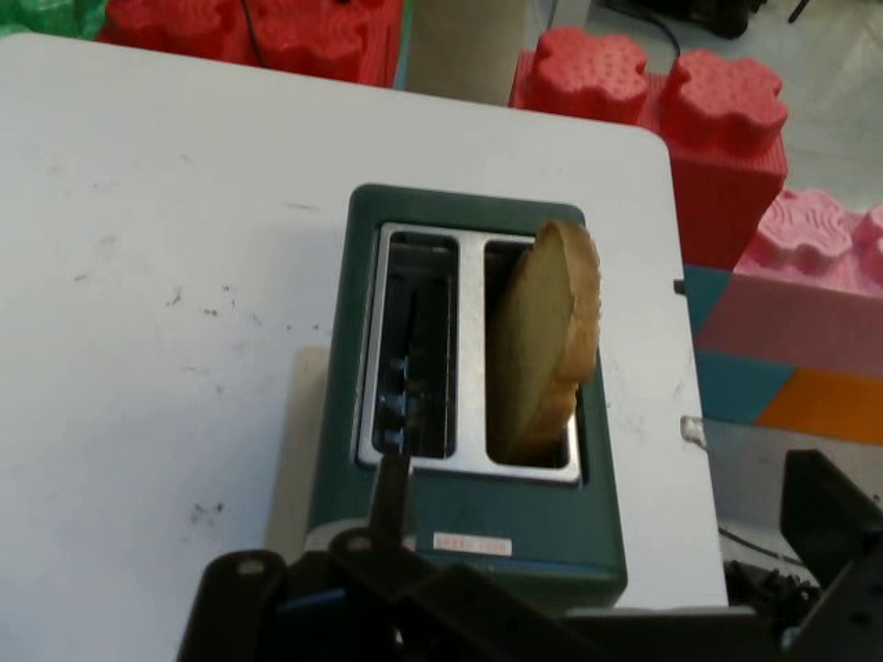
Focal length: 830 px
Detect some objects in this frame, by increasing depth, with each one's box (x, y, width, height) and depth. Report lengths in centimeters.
- bread slice: [486, 221, 114, 242], 36.4 cm
- green toaster: [308, 185, 318, 430], 44.1 cm
- red toy block: [510, 28, 276, 242], 87.1 cm
- red toy block: [98, 0, 305, 87], 87.5 cm
- pink toy block: [695, 189, 188, 190], 101.4 cm

